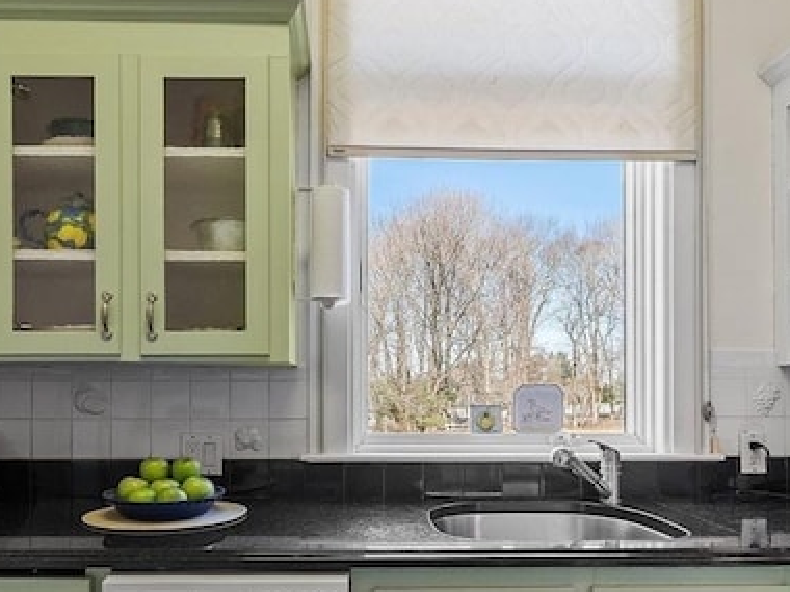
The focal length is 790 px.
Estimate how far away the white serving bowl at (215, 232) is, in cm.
197.9
